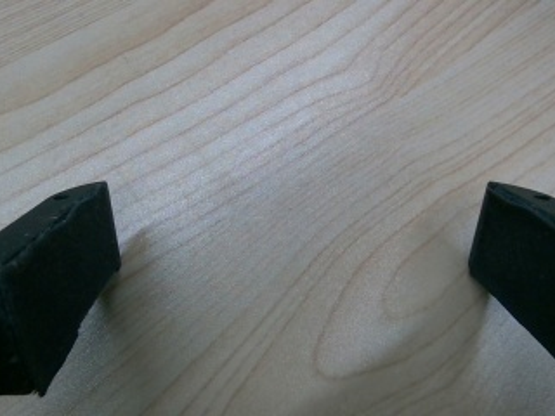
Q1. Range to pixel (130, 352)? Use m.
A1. 0.088 metres

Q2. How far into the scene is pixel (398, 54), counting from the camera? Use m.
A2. 0.125 metres

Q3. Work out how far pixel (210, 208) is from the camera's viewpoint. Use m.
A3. 0.102 metres

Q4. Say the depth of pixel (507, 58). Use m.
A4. 0.127 metres

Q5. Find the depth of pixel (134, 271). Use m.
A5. 0.095 metres

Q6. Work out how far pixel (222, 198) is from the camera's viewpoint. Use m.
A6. 0.103 metres

